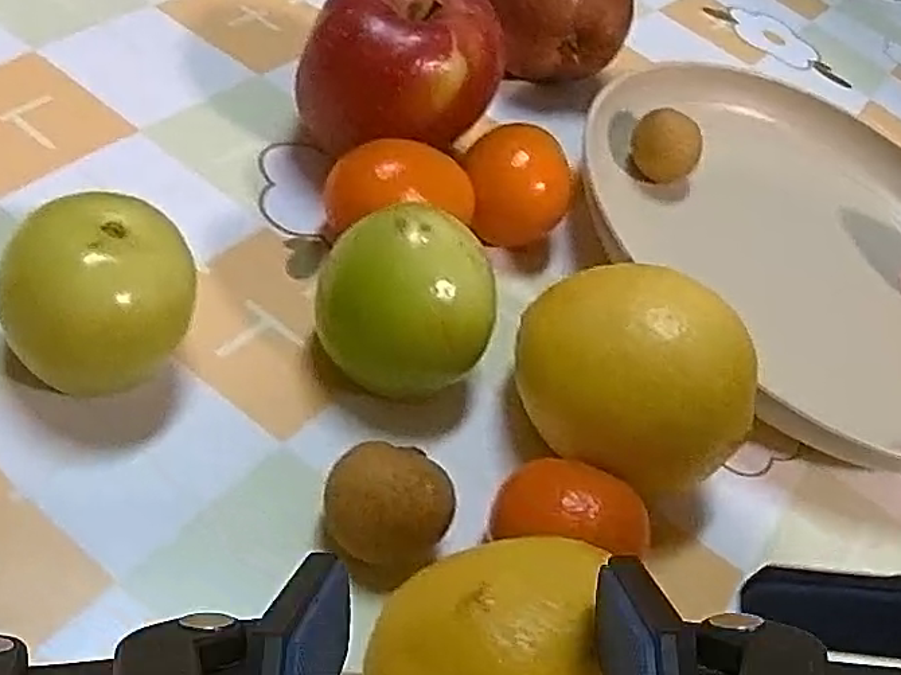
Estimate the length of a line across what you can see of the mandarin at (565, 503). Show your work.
Physical span ≈ 3.6 cm
Edges: (496, 495), (648, 514)
Span in pixels = √((648 - 496)² + (514 - 495)²) = 153 px
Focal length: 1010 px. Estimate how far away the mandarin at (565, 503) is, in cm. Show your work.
Distance = focal length · physical span / span in pixels = 1010 · 3.6 / 153 = 23.8 cm
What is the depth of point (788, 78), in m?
0.470
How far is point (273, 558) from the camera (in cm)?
21.7
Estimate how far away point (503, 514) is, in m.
0.219
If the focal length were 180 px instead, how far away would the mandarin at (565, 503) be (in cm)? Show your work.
Distance = focal length · physical span / span in pixels = 180 · 3.6 / 153 = 4.2 cm
